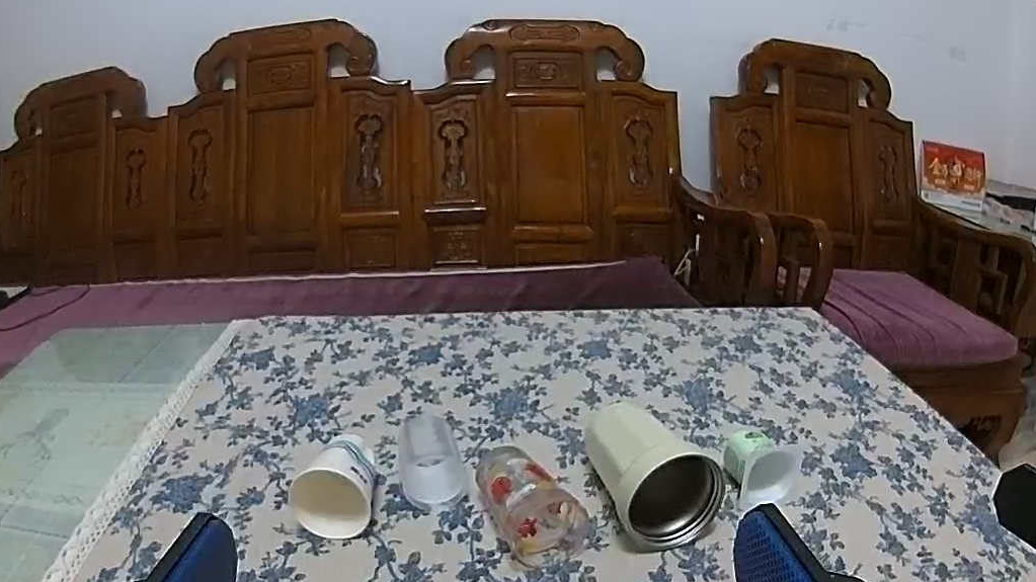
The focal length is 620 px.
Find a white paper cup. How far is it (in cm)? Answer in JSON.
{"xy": [333, 494], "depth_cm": 49.6}
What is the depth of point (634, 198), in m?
1.59
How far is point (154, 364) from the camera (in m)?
0.83
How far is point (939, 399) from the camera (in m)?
1.11
